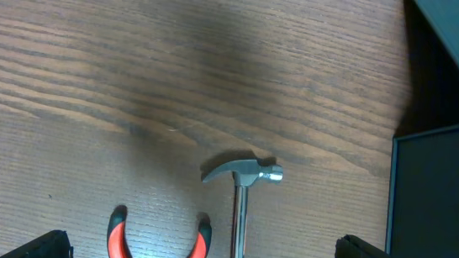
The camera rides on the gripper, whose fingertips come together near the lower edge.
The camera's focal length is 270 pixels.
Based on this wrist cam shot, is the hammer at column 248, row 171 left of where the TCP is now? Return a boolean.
False
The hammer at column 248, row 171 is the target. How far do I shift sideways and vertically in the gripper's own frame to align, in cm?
Right by 3.7 centimeters and down by 4.4 centimeters.
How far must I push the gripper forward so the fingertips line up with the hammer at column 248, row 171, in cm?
12.7 centimeters.
